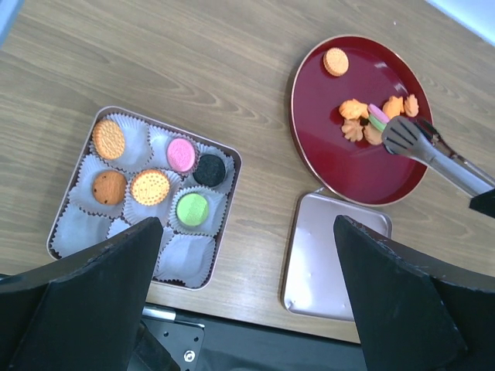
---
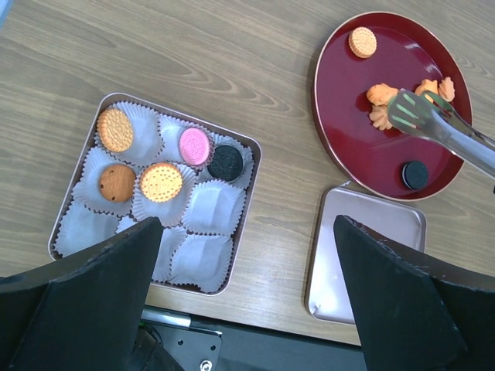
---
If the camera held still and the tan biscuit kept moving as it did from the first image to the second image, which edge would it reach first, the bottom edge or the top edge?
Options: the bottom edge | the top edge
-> the top edge
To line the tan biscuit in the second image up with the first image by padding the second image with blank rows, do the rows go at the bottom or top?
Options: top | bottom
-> top
